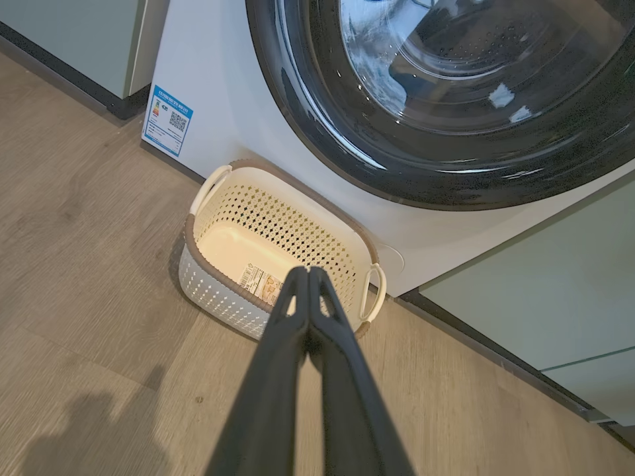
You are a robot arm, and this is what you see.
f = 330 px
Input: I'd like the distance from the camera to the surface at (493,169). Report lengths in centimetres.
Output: Somewhere near 40.6 centimetres.
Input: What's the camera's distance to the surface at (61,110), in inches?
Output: It's about 21.5 inches away.
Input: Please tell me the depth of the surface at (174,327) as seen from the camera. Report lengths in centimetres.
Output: About 46.0 centimetres from the camera.
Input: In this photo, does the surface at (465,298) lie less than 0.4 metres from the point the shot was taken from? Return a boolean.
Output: false
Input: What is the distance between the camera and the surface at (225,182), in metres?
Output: About 0.482 metres.
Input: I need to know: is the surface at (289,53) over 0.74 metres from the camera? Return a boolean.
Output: false
